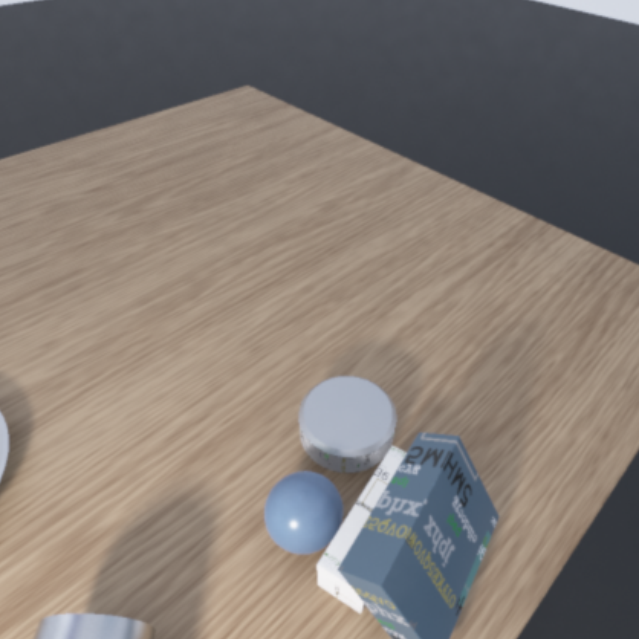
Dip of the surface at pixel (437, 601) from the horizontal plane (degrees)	56°
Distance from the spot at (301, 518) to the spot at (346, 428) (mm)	94 millimetres
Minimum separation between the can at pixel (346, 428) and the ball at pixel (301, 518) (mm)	22 millimetres
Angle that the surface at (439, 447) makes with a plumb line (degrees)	56°
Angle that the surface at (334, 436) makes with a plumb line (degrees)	90°
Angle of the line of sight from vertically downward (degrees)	46°
